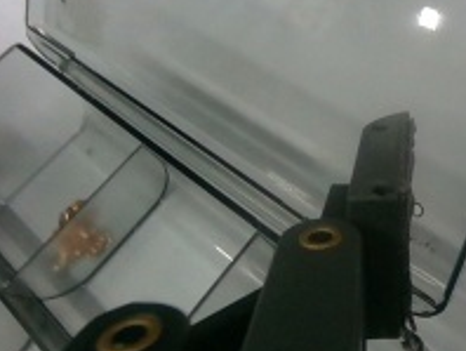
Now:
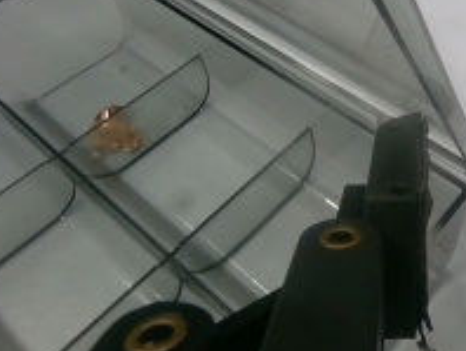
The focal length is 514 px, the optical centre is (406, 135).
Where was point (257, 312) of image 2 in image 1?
on the gripper
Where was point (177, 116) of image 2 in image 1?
[139, 209]
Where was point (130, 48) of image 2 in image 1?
[94, 123]
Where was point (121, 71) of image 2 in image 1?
[86, 155]
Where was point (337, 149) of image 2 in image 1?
hidden
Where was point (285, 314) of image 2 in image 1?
on the gripper
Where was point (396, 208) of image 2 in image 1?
on the gripper
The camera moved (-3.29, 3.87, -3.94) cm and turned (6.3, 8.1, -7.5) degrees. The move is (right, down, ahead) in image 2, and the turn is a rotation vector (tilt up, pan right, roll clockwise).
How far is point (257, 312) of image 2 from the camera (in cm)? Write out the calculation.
Match in image 1: it moves with the camera, so can't triangulate
Estimated depth ~ 6.7 cm
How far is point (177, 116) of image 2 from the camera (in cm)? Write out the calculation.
Match in image 1: (139, 209)
Lens distortion: small
With the camera's turn undone = (139, 209) rotated by (-6.3, -8.1, 7.5) degrees = (20, 232)
Shift in x = 20 - 177 = -157 px
Pixels from centre = 20 - 406 = -386 px
Depth = (focal length * move right - pixels from centre * move ahead) / shift = (514 * (-3.29) - (-386) * (-3.94)) / (-157) = (-1691.06 - 1520.84) / (-157) = -3211.9 / (-157) = 20.5 cm
